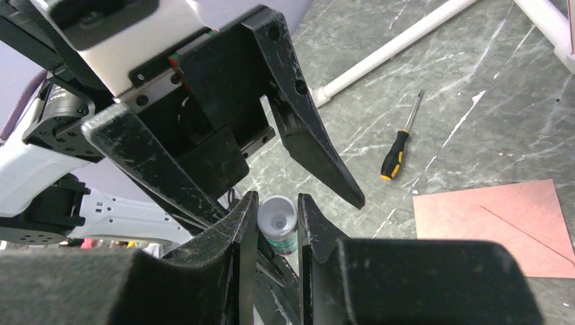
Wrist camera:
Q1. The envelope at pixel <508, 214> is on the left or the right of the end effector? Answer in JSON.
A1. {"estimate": "right"}

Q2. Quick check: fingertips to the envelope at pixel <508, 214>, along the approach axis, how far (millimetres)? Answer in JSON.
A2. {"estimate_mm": 101}

